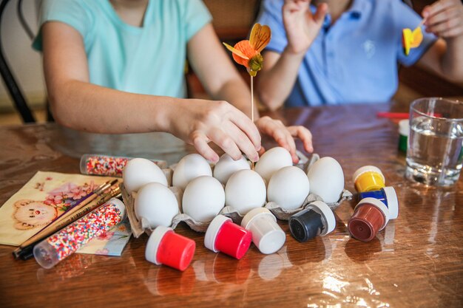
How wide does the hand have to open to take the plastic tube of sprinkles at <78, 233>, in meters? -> Around 0.024 metres.
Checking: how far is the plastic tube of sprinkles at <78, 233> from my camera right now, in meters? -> Around 0.689 metres.
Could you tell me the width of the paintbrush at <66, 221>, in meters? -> Around 0.007 metres.
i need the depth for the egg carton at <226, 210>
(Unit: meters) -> Around 0.712 metres.
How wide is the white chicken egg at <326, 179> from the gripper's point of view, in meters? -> Around 0.037 metres.
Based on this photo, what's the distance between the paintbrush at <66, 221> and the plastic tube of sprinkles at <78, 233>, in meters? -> Around 0.031 metres.
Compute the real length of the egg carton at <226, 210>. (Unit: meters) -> Around 0.232 metres.
